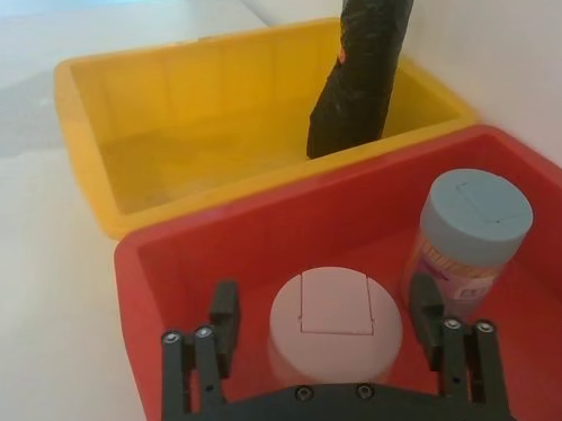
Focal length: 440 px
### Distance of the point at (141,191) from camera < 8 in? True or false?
False.

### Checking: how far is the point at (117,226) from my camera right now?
209 mm.

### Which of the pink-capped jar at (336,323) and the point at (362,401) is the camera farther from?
The pink-capped jar at (336,323).

